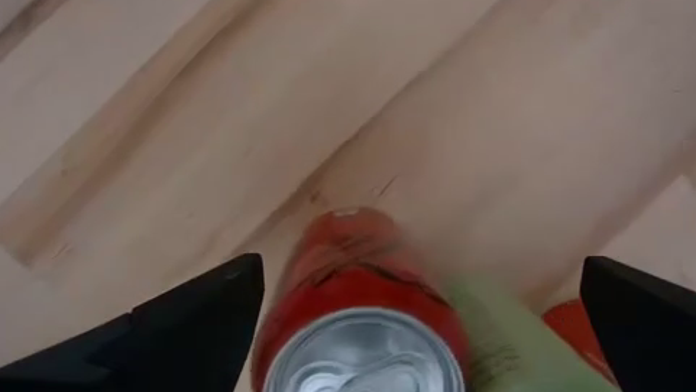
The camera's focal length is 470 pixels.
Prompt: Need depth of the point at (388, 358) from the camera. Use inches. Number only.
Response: 5

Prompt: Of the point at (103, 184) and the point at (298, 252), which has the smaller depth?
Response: point at (298, 252)

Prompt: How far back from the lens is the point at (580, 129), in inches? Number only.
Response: 9

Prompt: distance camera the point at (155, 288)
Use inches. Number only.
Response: 10

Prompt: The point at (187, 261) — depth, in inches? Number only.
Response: 10

